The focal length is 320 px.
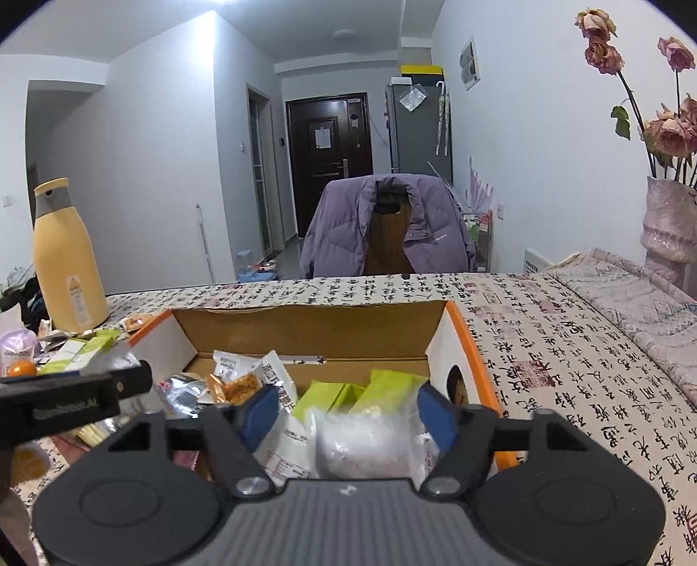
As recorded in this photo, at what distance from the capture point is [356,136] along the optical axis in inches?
160.94

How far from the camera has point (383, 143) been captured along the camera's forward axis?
410.3cm

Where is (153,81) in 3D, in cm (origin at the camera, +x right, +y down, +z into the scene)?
(-177.2, -211.4, 195.1)

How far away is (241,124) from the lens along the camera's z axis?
2704 mm

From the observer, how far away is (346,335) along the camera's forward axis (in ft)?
1.116

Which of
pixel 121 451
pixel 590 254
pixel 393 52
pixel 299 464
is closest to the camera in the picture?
pixel 121 451

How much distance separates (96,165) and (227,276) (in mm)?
1947

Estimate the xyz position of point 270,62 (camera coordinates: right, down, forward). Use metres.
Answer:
(-1.056, -3.357, 3.257)

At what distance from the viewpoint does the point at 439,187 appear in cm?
105.0

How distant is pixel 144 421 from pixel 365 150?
4.730 m

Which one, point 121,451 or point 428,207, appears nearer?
point 121,451

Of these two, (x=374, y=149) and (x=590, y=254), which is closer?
(x=590, y=254)

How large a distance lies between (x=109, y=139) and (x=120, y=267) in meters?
1.341

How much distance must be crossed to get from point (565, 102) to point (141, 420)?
52.79 inches

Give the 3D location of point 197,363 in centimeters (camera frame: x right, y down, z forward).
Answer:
(-18.7, 6.0, 36.6)

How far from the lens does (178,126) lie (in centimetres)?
216.0

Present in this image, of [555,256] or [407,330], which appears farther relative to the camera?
[555,256]

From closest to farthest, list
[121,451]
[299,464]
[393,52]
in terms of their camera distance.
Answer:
[121,451] < [299,464] < [393,52]

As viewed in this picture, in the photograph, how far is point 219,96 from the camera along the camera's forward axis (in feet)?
7.118

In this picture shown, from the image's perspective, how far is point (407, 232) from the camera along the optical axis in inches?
43.88

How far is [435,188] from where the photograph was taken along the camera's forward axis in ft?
3.437

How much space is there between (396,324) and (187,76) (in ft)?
9.847

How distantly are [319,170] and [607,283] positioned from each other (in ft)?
14.539
